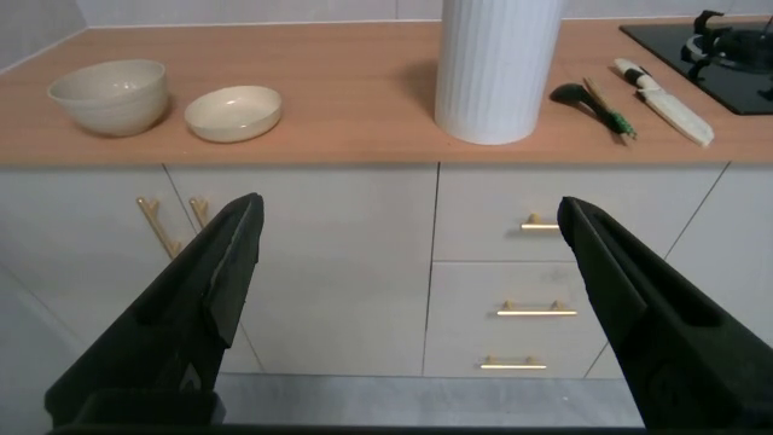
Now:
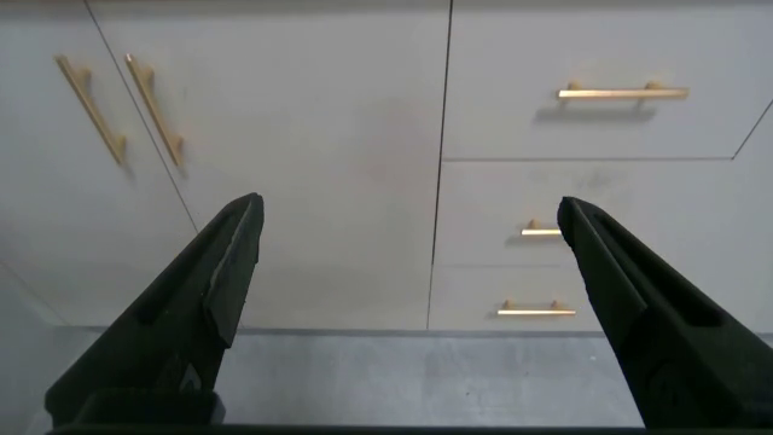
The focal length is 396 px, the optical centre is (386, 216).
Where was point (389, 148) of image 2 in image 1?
[391, 253]
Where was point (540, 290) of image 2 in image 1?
[517, 348]
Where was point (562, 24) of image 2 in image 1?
[522, 181]
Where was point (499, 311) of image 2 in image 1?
[482, 365]
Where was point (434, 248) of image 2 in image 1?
[427, 318]
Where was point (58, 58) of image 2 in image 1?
[138, 199]
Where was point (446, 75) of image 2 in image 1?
[435, 209]
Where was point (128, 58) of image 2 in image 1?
[192, 201]
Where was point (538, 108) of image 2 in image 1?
[507, 228]
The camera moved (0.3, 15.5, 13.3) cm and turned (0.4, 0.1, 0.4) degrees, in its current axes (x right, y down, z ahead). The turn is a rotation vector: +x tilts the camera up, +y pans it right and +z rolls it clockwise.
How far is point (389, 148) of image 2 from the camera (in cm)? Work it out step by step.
Match in image 1: (391, 253)
Lens distortion: small
Corrected for the turn = (391, 253) rotated by (-0.4, -0.1, -0.4) degrees = (391, 256)
Parallax in y = 256 - 148 = 108 px
Pixels from centre = 256 - 216 = 40 px
Depth = (focal length × move down - pixels from centre × move ahead) / parallax = (396 × 15.5 - 40 × 13.3) / 108 = (6138 - 532) / 108 = 5606 / 108 = 51.9 cm
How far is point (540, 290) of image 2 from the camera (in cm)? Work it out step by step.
Match in image 1: (517, 348)
Lens distortion: small
Corrected for the turn = (517, 348) rotated by (-0.4, -0.1, -0.4) degrees = (517, 350)
Parallax in y = 350 - 290 = 60 px
Pixels from centre = 350 - 216 = 134 px
Depth = (focal length × move down - pixels from centre × move ahead) / parallax = (396 × 15.5 - 134 × 13.3) / 60 = (6138 - 1782.2) / 60 = 4355.8 / 60 = 72.6 cm
